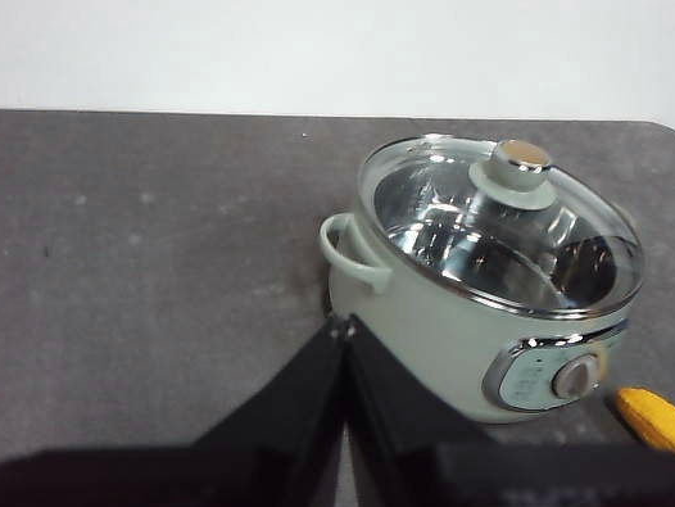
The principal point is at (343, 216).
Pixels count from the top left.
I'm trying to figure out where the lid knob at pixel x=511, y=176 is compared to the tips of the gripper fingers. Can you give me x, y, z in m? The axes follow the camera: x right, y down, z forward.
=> (0.127, -0.057, 0.308)
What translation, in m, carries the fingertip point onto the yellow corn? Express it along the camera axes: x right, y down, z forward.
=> (0.257, 0.141, 0.341)
